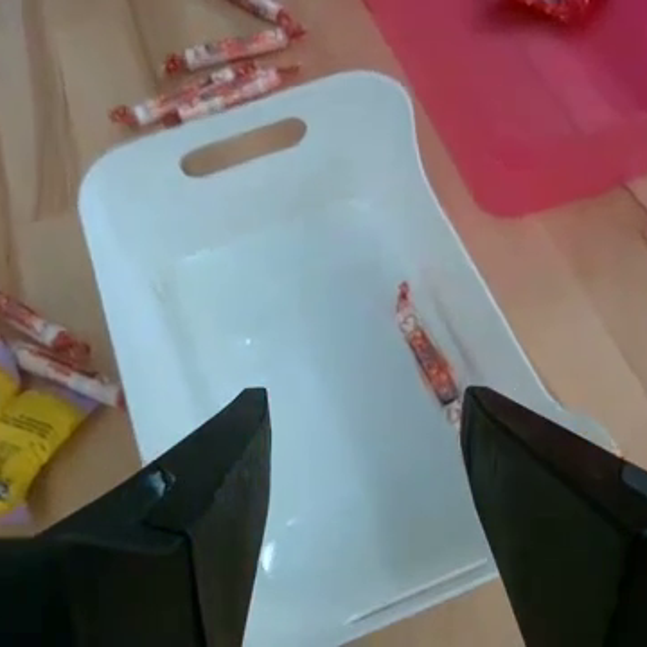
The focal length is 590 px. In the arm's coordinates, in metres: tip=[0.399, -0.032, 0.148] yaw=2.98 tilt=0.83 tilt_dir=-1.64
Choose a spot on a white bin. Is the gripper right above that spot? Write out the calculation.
White bin: pixel (275, 286)
Going straight down, the gripper lands at: (385, 526)
Gap right in the image ≈ -0.050 m
Gap up in the image ≈ 0.113 m
Image right, in the arm's axes = (cos(yaw), sin(yaw)) = (cos(2.98), sin(2.98)) = (-0.987, 0.161)
Image up, in the arm's axes = (-sin(yaw), cos(yaw)) = (-0.161, -0.987)
Move = gap right * image right + gap up * image up = -0.050 * (-0.987, 0.161) + 0.113 * (-0.161, -0.987) = (0.031, -0.120) m
Target = tip + move = (0.399, -0.032) + (0.031, -0.120) = (0.430, -0.152) m
Distance to move = sqrt(0.031^2 + (-0.120)^2) = 0.124 m
Lined up (within 0.02 m)? 0.124 >= 0.02, so no
